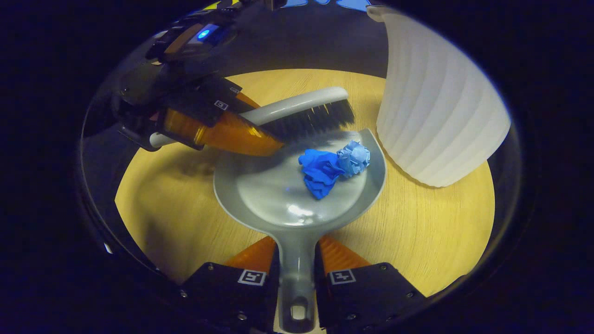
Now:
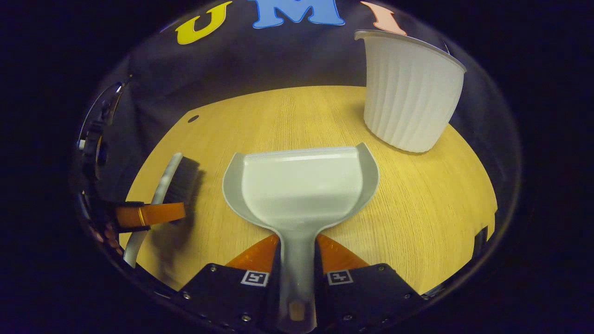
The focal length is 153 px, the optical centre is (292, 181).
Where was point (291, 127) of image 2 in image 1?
hidden
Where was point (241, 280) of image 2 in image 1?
on the gripper
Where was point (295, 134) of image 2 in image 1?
hidden
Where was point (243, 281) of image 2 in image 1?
on the gripper
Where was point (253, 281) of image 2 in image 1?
on the gripper
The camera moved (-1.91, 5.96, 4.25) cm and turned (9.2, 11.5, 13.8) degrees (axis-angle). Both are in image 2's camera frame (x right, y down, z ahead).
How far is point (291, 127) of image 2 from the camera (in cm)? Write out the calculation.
Same point in image 1: hidden, so can't triangulate
Depth ≈ 27.1 cm
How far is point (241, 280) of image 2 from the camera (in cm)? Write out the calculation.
Same point in image 1: it moves with the camera, so can't triangulate
Depth ≈ 6.4 cm
